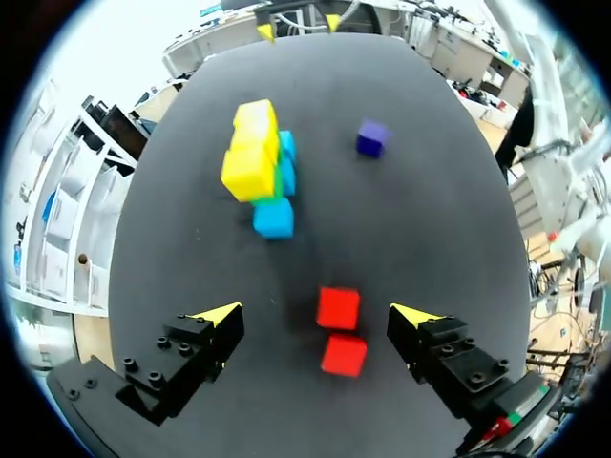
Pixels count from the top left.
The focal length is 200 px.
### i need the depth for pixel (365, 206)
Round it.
Approximately 8 inches.

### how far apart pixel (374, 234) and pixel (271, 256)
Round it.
Approximately 4 inches.

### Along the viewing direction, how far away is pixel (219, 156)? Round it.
Approximately 10 inches.

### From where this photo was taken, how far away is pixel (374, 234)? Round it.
Approximately 8 inches.

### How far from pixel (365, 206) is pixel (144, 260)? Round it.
Approximately 12 inches.

